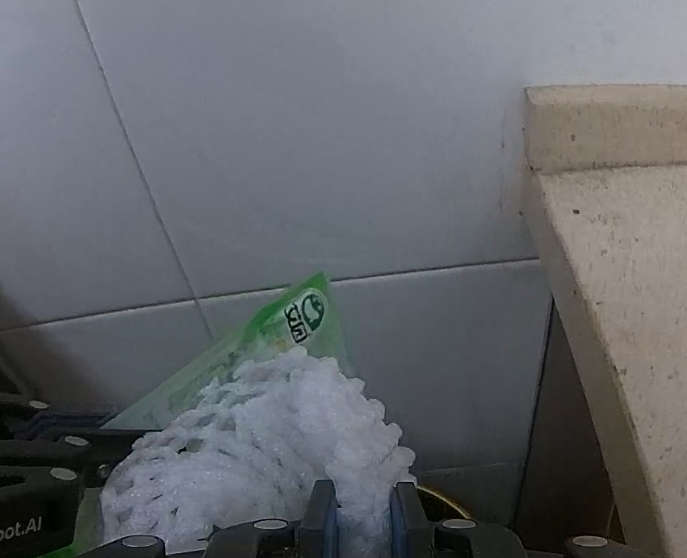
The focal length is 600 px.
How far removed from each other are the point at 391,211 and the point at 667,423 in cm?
19.6

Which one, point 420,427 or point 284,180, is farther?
point 420,427

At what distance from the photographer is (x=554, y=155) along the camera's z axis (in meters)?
0.292

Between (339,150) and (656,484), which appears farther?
(339,150)

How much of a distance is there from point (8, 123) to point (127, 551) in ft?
0.937

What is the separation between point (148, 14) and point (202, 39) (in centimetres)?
2.9

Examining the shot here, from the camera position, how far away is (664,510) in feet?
0.521

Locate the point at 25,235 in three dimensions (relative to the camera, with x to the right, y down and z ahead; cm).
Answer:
(-19.8, -3.2, 33.9)

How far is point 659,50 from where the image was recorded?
0.262m

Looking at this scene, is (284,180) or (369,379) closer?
(284,180)

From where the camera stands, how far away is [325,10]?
259 mm

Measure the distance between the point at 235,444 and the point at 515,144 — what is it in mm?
234

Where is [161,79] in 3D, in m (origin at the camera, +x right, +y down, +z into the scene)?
(-0.090, -0.101, 0.280)

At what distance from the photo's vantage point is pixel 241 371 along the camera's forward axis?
15.6 cm

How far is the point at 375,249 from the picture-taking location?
354 millimetres

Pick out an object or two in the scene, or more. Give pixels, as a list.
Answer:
- white foam fruit net (273, 442)

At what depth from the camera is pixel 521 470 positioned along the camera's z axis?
1.677 feet

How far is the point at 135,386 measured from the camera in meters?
0.435
